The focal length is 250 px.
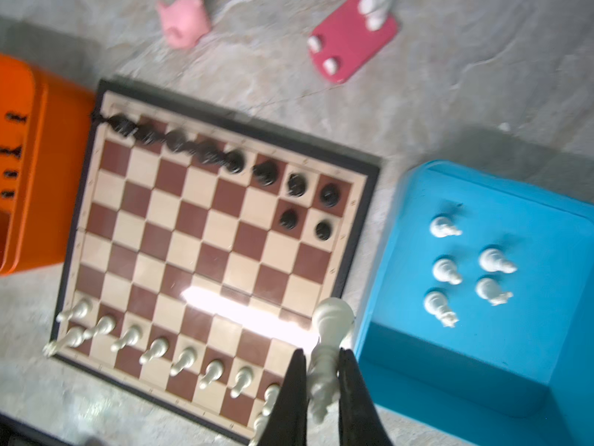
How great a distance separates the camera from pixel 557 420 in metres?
0.191

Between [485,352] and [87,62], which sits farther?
[87,62]

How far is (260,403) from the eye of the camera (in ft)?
0.837

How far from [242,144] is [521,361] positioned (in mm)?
319

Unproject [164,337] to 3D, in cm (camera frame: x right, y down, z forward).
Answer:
(-13.4, 10.9, 27.3)

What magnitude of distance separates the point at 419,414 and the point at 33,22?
516mm

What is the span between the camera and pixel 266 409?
0.248 meters

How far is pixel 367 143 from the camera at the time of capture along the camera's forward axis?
0.231 m

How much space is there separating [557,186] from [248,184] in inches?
10.97

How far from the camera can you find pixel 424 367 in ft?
0.760

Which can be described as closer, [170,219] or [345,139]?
[345,139]

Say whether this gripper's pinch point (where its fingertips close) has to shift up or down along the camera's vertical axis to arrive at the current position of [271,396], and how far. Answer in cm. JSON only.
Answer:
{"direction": "down", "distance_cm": 10.4}

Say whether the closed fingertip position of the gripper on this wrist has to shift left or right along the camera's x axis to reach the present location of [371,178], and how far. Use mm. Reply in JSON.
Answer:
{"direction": "right", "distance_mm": 58}

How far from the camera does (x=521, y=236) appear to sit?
20.6cm

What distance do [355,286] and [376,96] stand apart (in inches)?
6.72

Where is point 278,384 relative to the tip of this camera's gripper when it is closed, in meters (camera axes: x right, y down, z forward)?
(-0.026, 0.098, 0.156)

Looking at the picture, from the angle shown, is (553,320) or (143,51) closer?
(553,320)

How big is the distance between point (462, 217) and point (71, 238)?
0.390m

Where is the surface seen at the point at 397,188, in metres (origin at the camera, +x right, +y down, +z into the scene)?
(0.094, -0.030, 0.223)

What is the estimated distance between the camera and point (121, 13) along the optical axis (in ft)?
0.900

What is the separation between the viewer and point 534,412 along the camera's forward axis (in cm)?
21.1

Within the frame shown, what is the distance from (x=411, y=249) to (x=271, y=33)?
23.5 cm

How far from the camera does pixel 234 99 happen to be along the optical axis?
25.6 centimetres

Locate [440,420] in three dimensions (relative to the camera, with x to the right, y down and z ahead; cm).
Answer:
(11.2, 14.5, 18.7)

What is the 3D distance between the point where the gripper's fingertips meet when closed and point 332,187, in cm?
15.4
